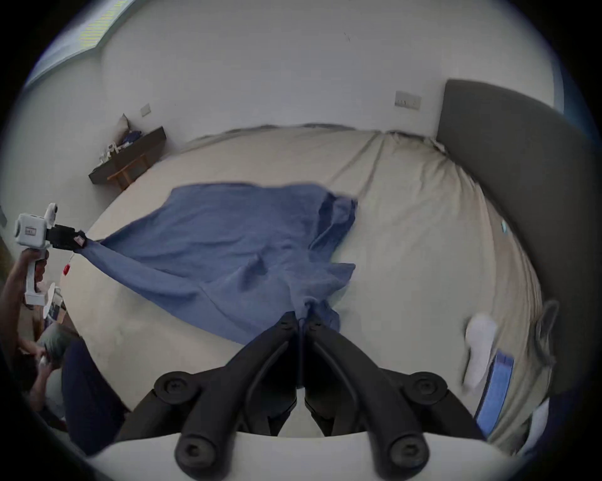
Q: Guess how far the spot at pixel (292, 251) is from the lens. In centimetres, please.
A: about 30.0 centimetres
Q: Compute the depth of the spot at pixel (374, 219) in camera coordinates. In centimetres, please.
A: about 38.7 centimetres
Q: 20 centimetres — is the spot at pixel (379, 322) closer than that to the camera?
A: no
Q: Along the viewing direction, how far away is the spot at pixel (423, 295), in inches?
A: about 9.9 inches
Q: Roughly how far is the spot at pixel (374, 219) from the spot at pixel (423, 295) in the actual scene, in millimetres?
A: about 202 millimetres
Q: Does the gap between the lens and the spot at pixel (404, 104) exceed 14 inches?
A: yes
